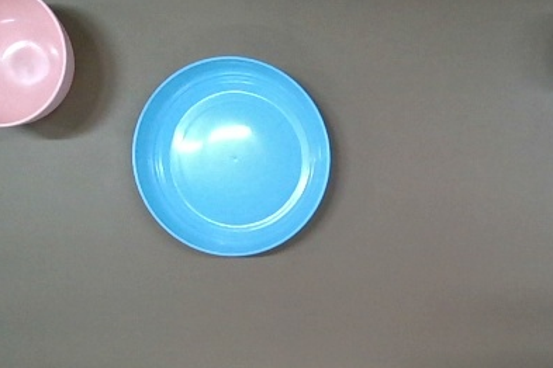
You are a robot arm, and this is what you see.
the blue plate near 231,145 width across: 20 centimeters.
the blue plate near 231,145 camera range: 56 centimeters.
